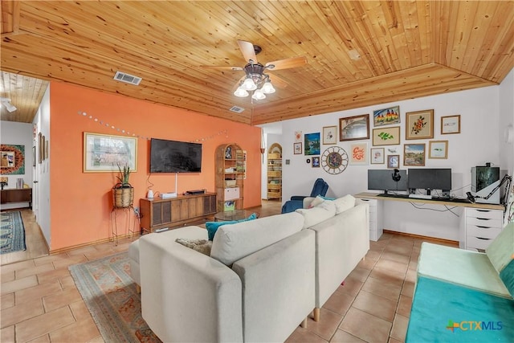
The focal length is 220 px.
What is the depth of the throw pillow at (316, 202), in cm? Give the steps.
Endpoints: (308, 206), (324, 198)
Actual span ≈ 22.9 cm
Apparent span = √((324 - 308)² + (206 - 198)²) = 18 px
Depth = focal length · actual span / apparent span = 220 · 22.9 / 18 = 279.9 cm
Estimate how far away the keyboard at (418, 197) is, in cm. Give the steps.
Endpoints: (408, 195), (432, 197)
Actual span ≈ 39.2 cm
Apparent span = √((432 - 408)² + (197 - 195)²) = 24 px
Depth = focal length · actual span / apparent span = 220 · 39.2 / 24 = 359.3 cm
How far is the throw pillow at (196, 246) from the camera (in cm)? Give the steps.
Endpoints: (176, 239), (211, 250)
Actual span ≈ 26.1 cm
Apparent span = √((211 - 176)² + (250 - 239)²) = 37 px
Depth = focal length · actual span / apparent span = 220 · 26.1 / 37 = 155.2 cm
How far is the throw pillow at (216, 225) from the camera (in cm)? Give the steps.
Endpoints: (205, 227), (257, 217)
Actual span ≈ 39.3 cm
Apparent span = √((257 - 205)² + (227 - 217)²) = 53 px
Depth = focal length · actual span / apparent span = 220 · 39.3 / 53 = 163.1 cm
